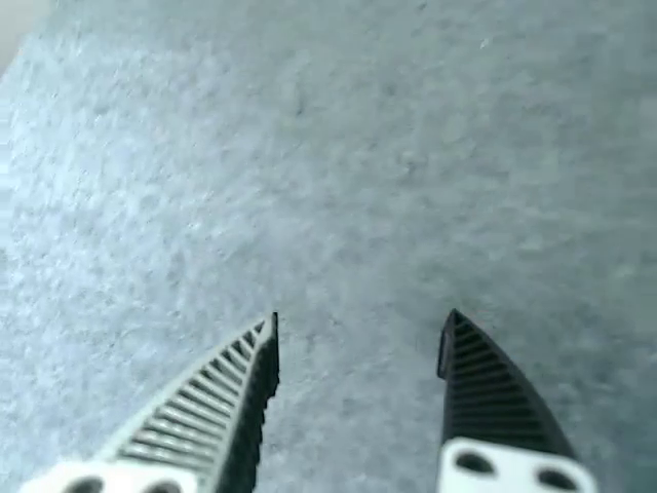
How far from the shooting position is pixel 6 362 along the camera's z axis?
25.9cm

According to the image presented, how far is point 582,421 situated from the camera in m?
0.182

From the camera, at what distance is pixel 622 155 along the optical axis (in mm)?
203

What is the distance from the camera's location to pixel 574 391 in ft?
0.608

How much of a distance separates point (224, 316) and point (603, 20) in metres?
0.234

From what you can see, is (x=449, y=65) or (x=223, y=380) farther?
(x=449, y=65)

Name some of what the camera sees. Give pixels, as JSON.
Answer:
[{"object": "grey carpet", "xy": [309, 154]}]

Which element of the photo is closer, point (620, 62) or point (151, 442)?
point (151, 442)

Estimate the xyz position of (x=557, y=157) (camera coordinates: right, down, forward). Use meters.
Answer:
(0.104, -0.042, 0.210)

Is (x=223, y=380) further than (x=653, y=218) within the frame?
No

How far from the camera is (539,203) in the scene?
0.207 metres

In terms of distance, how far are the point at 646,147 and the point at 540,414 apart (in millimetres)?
170

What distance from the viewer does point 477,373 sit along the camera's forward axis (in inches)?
3.97

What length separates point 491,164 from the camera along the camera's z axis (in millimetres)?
217

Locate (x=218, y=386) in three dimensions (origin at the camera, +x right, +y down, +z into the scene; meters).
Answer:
(-0.023, 0.028, 0.096)

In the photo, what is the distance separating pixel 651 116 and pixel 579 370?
0.117 meters

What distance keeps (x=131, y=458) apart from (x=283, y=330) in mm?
143

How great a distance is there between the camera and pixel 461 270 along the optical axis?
0.208m
